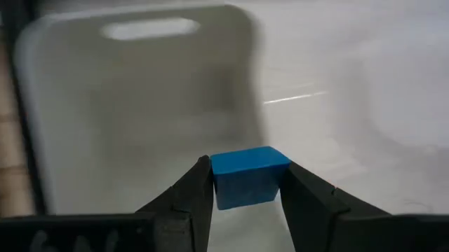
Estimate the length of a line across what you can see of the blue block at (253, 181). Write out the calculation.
True span ≈ 2.6 cm
Endpoints: (248, 149), (257, 203)
Span in the image = √((257 − 248)² + (203 − 149)²) = 55 px
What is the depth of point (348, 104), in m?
0.25
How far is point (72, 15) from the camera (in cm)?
20.1
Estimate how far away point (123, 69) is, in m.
0.21
